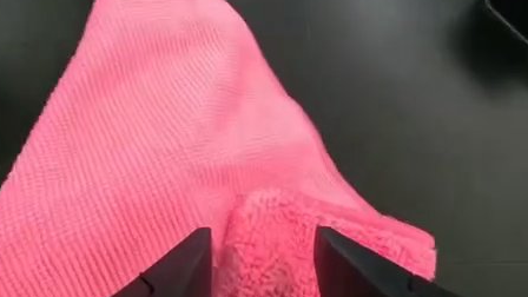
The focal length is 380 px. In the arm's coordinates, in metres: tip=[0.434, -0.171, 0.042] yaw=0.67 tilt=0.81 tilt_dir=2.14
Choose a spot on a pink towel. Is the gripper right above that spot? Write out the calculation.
Pink towel: at (265, 261)
Spot straight below the gripper: (261, 254)
Offset right in the image ≈ 0.002 m
Offset up in the image ≈ -0.001 m
Image right, in the arm's axes = (cos(yaw), sin(yaw)) = (cos(0.67), sin(0.67)) = (0.784, 0.621)
Image up, in the arm's axes = (-sin(yaw), cos(yaw)) = (-0.621, 0.784)
Move = offset right × image right + offset up × image up = 0.002 × (0.784, 0.621) + (-0.001) × (-0.621, 0.784) = (0.002, 0.000) m
Target = tip + move = (0.434, -0.171) + (0.002, 0.000) = (0.436, -0.171) m
Distance to move = √(0.002² + 0.000²) = 0.002 m
Lined up (within 0.02 m)? 0.002 < 0.02, so yes
